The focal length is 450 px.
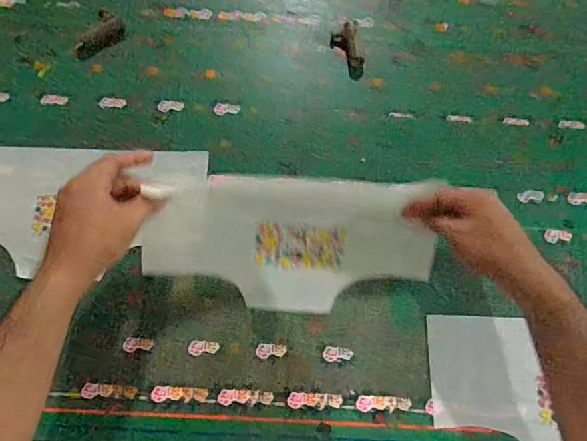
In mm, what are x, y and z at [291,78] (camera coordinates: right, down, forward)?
(-2, -195, 614)

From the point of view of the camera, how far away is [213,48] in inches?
24.32

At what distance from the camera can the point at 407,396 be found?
49.2 centimetres

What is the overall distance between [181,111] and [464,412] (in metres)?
0.503

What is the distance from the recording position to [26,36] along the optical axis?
62.7 centimetres

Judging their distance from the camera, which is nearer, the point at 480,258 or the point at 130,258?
the point at 480,258

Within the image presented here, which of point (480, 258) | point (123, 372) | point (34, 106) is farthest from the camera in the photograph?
point (34, 106)

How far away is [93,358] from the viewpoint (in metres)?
0.490

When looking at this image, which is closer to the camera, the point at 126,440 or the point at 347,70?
the point at 126,440

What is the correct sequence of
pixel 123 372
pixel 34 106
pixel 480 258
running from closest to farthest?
pixel 480 258, pixel 123 372, pixel 34 106

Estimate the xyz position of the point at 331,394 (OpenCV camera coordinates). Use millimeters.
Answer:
(42, 191, 492)

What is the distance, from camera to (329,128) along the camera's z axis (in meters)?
0.599

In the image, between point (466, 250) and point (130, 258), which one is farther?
point (130, 258)

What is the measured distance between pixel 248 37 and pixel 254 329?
1.308 feet

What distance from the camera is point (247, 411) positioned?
484 mm

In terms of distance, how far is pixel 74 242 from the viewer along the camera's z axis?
0.386 meters

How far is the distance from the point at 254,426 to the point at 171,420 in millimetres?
90

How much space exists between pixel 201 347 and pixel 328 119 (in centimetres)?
33.2

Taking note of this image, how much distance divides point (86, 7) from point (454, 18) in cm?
52.7

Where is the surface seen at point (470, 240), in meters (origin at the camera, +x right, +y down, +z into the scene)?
(0.179, 0.020, 0.450)

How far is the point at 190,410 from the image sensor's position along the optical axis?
1.584 feet

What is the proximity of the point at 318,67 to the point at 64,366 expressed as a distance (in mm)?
484

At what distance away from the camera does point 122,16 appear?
2.069 feet
